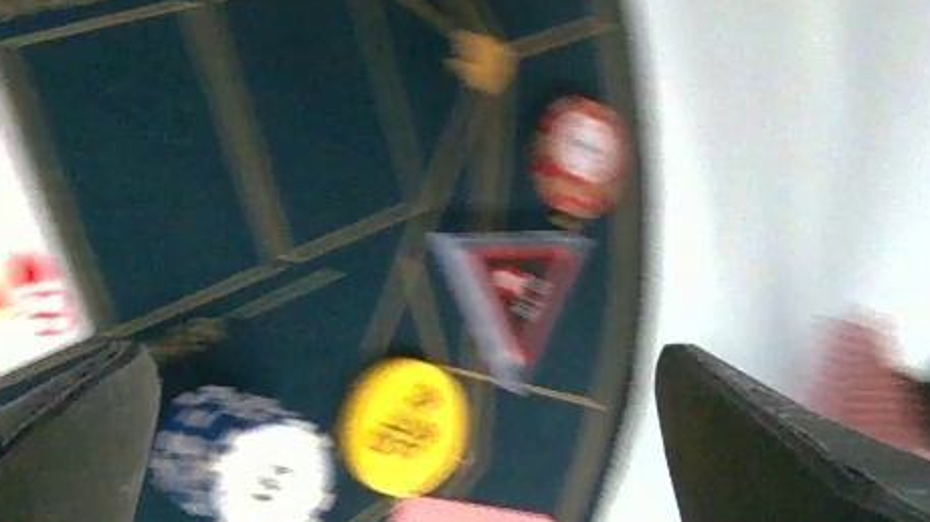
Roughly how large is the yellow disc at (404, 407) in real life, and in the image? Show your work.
Real span ≈ 5.2 cm
Opposite edges: (404, 359), (404, 496)
Span in the image = 496 − 359 = 137 px
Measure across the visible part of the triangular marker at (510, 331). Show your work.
Real span ≈ 6.4 cm
Opposite edges: (510, 235), (510, 389)
Span in the image = 389 − 235 = 154 px
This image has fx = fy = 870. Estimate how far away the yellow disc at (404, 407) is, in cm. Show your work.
Distance = focal length × real span / span in the image = 870 × 5.2 / 137 = 33.0 cm
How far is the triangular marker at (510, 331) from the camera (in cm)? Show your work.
Distance = focal length × real span / span in the image = 870 × 6.4 / 154 = 36.2 cm
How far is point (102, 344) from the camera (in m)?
0.260
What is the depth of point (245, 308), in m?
0.288
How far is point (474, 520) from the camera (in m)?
0.353
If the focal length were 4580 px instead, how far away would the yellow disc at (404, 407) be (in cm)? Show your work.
Distance = focal length × real span / span in the image = 4580 × 5.2 / 137 = 173.8 cm
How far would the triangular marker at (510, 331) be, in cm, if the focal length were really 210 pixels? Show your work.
Distance = focal length × real span / span in the image = 210 × 6.4 / 154 = 8.7 cm
